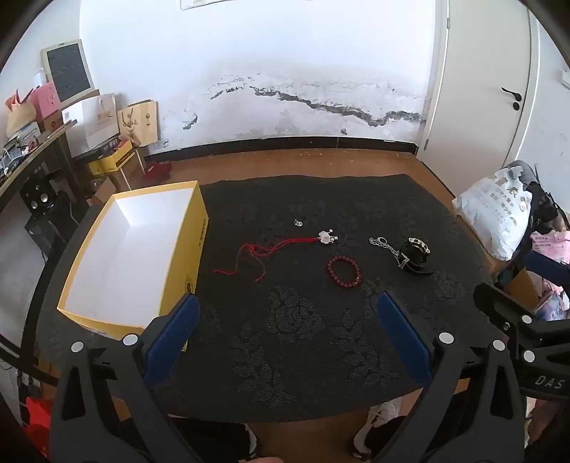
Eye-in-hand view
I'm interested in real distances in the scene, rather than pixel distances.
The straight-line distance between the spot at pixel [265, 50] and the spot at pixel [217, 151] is 88.6 centimetres.
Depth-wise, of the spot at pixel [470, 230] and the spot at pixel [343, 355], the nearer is the spot at pixel [343, 355].
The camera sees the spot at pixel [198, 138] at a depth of 151.4 centimetres.
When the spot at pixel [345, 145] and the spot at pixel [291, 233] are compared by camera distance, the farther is the spot at pixel [345, 145].
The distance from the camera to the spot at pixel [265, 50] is 110.3 centimetres.
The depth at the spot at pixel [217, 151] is 162.0 centimetres.
